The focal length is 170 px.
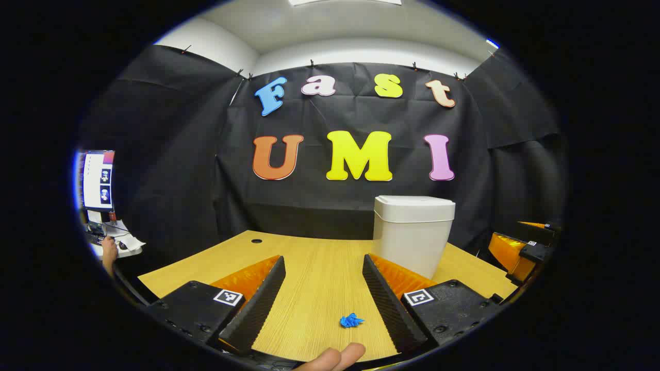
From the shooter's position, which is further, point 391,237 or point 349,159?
point 349,159

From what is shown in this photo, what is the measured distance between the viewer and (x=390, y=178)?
2.546 feet

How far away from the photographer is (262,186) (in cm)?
82.1

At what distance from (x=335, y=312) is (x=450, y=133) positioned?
108.9cm

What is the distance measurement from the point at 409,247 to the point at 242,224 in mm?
844

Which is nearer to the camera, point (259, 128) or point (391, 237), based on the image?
point (391, 237)

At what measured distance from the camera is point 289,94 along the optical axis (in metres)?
0.83

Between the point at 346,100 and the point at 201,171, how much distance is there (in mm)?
948

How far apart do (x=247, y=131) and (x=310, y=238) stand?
75.5 cm

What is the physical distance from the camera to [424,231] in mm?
297

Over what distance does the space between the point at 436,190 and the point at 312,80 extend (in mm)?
1048

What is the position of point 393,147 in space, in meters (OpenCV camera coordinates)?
(0.345, -0.251, 0.778)

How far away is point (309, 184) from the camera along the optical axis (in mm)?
803

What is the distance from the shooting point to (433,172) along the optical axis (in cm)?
73.3

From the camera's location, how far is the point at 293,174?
2.675 feet

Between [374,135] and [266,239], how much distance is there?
2.533 feet

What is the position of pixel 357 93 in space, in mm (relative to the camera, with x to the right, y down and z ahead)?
(180, -642, 803)

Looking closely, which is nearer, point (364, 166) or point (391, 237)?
point (391, 237)

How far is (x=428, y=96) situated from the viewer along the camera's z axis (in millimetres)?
740

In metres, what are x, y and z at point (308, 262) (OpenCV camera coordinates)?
(-0.061, 0.269, 0.487)

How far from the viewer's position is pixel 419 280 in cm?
8.4
